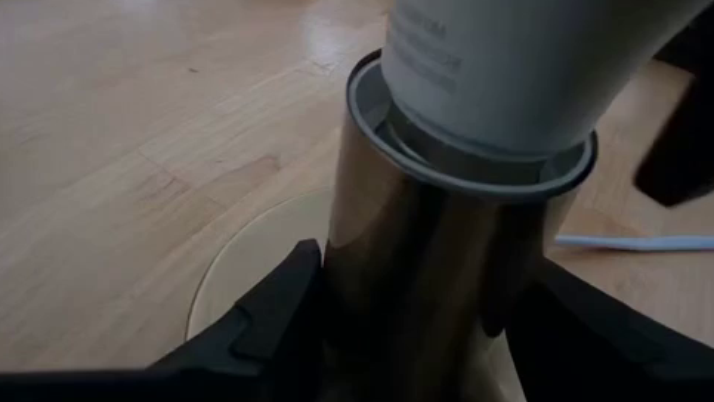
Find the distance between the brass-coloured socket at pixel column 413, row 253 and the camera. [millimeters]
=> 70mm or so.
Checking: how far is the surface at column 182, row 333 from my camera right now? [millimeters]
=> 124mm, roughly.
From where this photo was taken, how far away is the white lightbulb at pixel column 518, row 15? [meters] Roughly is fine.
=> Depth: 0.05m.
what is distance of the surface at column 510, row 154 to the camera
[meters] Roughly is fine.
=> 0.06m or so.
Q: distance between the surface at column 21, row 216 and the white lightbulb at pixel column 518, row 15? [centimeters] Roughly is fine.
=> About 15cm, straight-line.
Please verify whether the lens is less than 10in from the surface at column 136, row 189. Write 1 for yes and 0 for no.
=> 1
